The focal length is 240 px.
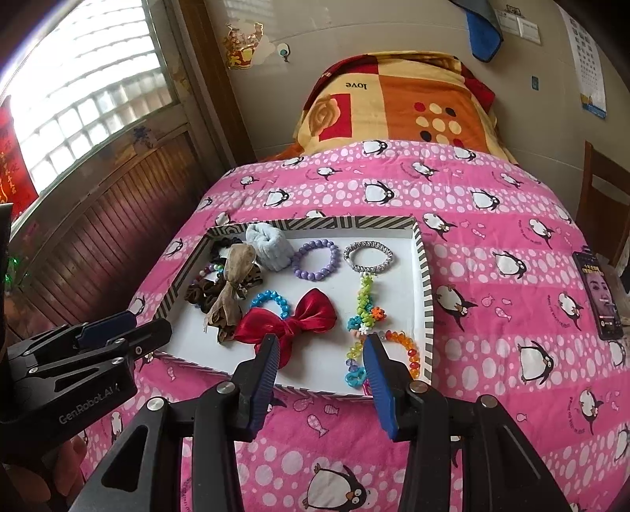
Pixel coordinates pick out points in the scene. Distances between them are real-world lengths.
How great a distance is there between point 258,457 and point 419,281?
0.25 meters

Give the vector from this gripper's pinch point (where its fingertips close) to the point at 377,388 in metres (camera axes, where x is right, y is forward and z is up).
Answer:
(0.023, -0.040, -0.007)

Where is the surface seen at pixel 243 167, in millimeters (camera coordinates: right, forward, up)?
(-192, 561, 290)

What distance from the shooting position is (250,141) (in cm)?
79.1

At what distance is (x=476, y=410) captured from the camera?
6.1 cm

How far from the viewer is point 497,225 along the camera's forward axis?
0.967ft

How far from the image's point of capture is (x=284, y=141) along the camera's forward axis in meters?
0.77

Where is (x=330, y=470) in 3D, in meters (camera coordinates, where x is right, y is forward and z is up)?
(0.011, 0.161, -0.164)

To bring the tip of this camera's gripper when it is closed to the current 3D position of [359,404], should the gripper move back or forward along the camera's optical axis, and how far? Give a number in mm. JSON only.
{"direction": "forward", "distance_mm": 68}

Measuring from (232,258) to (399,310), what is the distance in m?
0.21

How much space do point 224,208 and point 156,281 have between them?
201 mm

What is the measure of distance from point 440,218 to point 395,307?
18.0cm

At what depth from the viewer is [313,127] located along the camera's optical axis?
535 mm

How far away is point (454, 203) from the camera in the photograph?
34.1 cm

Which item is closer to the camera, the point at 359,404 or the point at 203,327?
the point at 359,404

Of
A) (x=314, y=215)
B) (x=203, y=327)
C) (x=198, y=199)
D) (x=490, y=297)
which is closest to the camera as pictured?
(x=490, y=297)

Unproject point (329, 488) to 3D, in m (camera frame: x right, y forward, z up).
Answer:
(0.011, 0.149, -0.177)

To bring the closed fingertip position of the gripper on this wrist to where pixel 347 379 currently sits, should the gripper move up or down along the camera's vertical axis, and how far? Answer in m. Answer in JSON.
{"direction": "down", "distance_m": 0.056}

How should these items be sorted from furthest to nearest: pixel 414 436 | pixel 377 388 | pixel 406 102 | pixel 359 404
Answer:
pixel 406 102, pixel 359 404, pixel 377 388, pixel 414 436

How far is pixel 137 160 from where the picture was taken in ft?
1.37

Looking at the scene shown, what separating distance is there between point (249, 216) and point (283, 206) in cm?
6.8

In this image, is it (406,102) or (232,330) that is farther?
(406,102)

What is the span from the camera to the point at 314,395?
190 mm

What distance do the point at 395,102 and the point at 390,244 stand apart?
16.37 inches

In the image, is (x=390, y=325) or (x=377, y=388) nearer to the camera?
(x=377, y=388)

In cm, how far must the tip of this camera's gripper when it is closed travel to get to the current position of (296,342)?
12.8

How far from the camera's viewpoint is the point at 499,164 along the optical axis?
36.2cm
